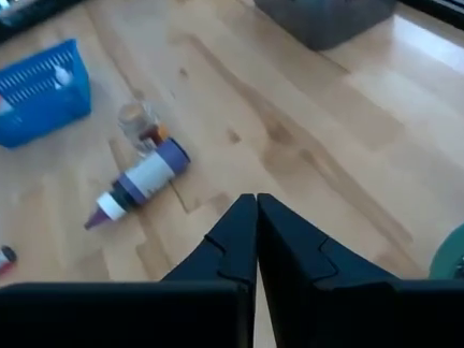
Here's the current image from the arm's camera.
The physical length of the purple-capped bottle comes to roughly 12.1 cm.
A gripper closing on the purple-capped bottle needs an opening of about 3.5 cm.
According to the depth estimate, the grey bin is 37.7 cm from the camera.
